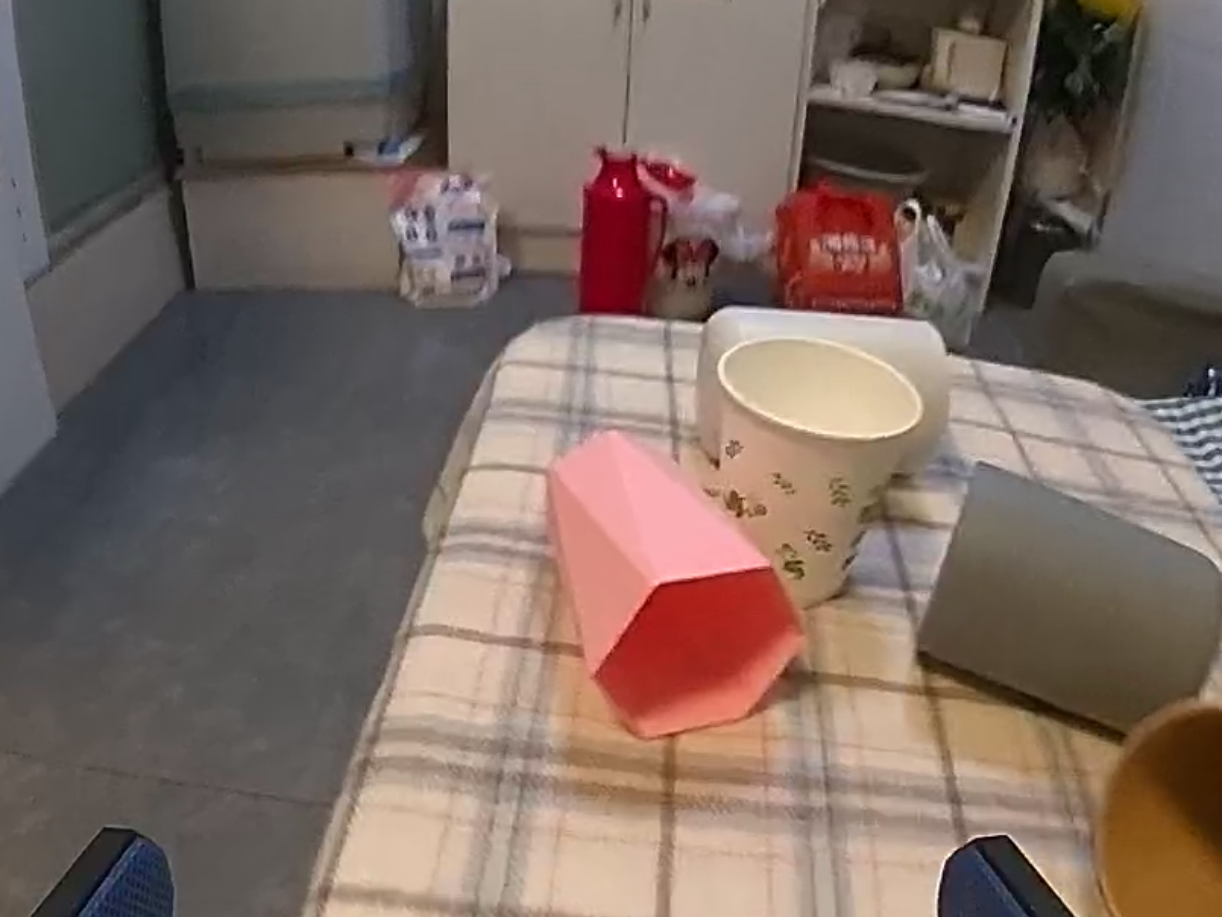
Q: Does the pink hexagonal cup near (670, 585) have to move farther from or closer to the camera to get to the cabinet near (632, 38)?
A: farther
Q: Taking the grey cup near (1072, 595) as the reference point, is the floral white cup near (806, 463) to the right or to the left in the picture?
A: left
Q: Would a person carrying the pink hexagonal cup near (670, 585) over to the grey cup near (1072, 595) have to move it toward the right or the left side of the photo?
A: right
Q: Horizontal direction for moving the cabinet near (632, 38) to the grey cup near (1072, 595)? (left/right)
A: right
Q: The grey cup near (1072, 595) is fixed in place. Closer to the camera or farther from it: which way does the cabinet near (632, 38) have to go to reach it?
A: closer
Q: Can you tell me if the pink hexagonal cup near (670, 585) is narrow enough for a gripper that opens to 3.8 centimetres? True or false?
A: False
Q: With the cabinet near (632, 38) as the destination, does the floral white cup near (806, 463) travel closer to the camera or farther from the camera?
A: farther
